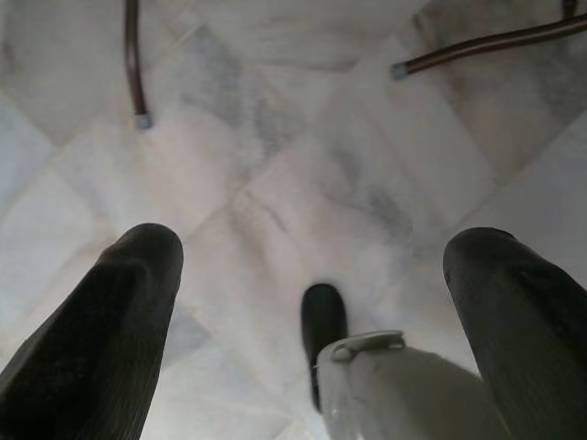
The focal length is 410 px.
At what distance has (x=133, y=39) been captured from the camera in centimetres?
56.6

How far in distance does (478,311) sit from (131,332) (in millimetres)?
69

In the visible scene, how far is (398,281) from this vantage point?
581 millimetres

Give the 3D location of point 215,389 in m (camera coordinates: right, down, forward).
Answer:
(-0.109, 0.239, 0.565)

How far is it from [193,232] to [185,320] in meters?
0.13

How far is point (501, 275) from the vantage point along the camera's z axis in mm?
78

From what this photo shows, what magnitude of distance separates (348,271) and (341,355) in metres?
0.30

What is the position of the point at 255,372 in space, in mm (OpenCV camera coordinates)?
(-54, 215, 568)

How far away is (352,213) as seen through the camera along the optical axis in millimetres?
592

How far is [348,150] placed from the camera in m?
0.60

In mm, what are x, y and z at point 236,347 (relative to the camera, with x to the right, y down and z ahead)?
(-81, 182, 572)

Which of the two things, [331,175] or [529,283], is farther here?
[331,175]

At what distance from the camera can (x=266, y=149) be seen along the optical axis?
0.59 m

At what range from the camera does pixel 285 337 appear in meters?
0.57

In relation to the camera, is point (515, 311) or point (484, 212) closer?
point (515, 311)

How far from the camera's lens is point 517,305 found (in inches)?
2.82

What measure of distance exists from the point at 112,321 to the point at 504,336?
0.226ft

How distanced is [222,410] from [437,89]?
559 millimetres

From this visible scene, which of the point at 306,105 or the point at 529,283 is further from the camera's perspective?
the point at 306,105

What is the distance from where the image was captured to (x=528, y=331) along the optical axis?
6.8 cm

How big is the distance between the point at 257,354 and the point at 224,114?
1.142 ft
